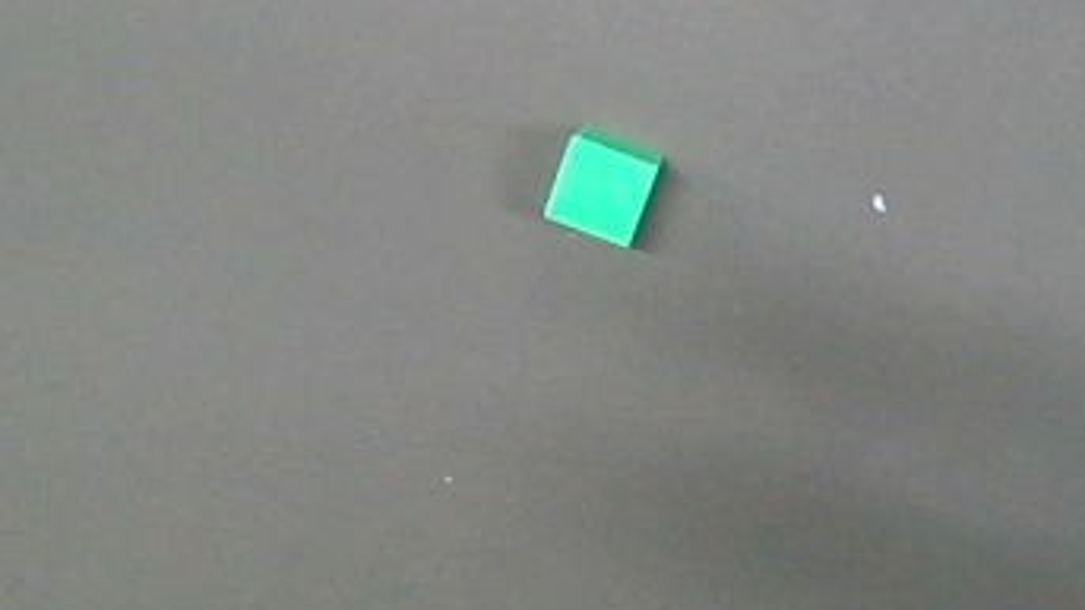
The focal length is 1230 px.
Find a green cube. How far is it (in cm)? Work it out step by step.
Location: (605, 184)
Edges: (586, 231), (621, 139)
Span in pixels = sqrt((621 - 586)**2 + (231 - 139)**2) = 98 px
Real span ~ 4.1 cm
Distance from the camera = focal length * real span / span in pixels = 1230 * 4.1 / 98 = 51.5 cm
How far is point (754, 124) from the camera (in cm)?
50.9
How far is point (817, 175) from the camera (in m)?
0.512
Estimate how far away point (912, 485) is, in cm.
53.6
